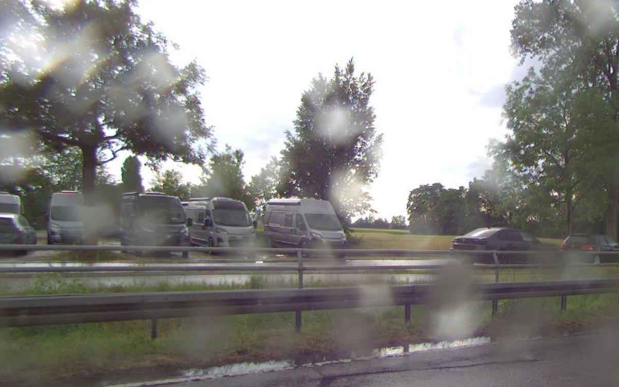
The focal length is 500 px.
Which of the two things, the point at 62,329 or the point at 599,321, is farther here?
the point at 599,321

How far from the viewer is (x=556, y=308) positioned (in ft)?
31.1

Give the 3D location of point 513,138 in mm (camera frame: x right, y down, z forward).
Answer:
(13672, -3570, 32812)

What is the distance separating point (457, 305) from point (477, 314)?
1.19 meters

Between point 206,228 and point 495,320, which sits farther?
point 206,228

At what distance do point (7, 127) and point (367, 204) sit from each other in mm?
24346

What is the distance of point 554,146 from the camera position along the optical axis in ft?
102

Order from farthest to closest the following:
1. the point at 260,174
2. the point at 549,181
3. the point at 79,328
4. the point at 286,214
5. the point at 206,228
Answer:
the point at 260,174
the point at 549,181
the point at 286,214
the point at 206,228
the point at 79,328

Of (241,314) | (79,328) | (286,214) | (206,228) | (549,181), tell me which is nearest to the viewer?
(79,328)

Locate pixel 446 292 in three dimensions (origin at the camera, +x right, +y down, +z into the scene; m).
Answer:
(2.31, 1.59, 8.20)

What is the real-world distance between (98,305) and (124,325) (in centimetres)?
202

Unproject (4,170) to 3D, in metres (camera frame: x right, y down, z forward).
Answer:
(-25.49, -1.67, 47.07)

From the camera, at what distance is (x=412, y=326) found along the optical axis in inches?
300

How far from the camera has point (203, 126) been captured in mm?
19109

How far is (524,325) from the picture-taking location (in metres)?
8.03

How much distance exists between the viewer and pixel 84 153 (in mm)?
19038

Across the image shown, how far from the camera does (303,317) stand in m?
8.51

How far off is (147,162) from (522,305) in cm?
1456

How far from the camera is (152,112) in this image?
69.4ft

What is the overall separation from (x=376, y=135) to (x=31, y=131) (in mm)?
20888

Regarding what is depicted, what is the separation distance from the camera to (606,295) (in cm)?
1077

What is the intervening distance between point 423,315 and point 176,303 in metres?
4.50

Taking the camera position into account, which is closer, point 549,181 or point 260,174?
point 549,181
